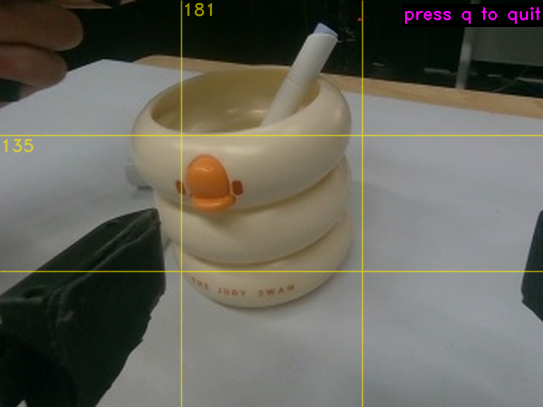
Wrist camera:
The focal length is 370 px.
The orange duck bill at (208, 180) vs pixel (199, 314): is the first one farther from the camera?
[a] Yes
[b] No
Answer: b
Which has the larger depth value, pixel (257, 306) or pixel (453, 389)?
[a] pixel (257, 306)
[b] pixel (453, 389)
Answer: a
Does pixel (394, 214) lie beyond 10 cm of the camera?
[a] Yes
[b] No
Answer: a
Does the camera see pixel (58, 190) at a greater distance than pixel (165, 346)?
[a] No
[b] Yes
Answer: b
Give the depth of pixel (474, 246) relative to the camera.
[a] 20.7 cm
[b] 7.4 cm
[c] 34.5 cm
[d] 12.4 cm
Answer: a
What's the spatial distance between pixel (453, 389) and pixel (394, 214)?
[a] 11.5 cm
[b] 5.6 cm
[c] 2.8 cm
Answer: a
